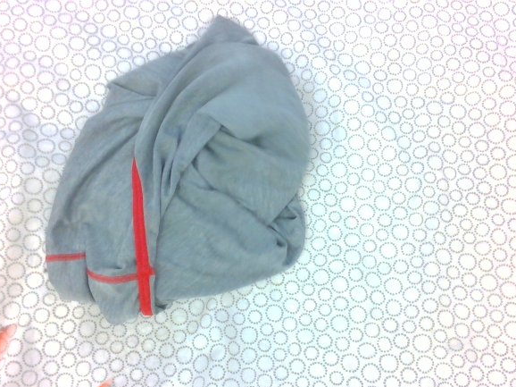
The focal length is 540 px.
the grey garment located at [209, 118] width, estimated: 20.8 cm.
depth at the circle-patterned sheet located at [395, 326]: 43.7 cm.
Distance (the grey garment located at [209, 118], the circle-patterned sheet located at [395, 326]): 22.2 cm.
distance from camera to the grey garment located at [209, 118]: 39.8 cm.
